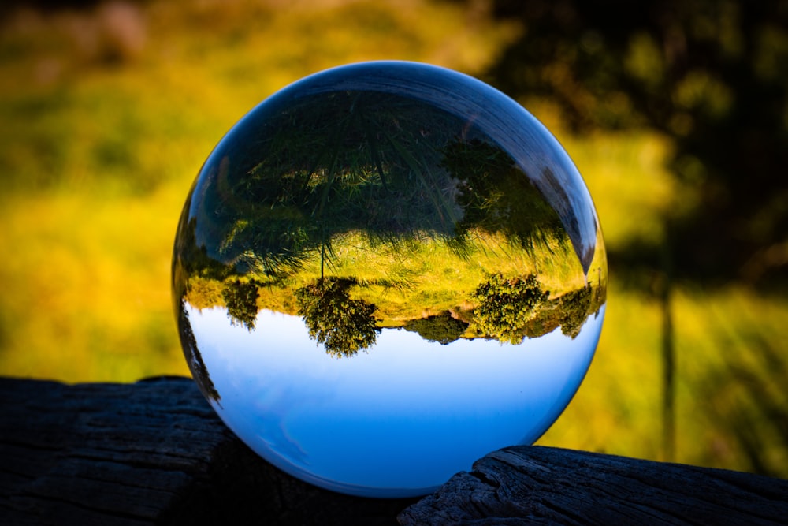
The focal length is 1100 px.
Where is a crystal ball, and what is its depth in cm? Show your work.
Pixel: (389, 276)
Edges: (200, 386), (575, 169)
Size in the image = √((575 - 200)² + (386 - 169)²) = 433 px
Actual size ≈ 8.0 cm
Depth = focal length · actual size / size in the image = 1100 · 8.0 / 433 = 20.3 cm
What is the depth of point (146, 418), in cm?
26.1
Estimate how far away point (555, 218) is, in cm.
20.8
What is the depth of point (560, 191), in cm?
21.2
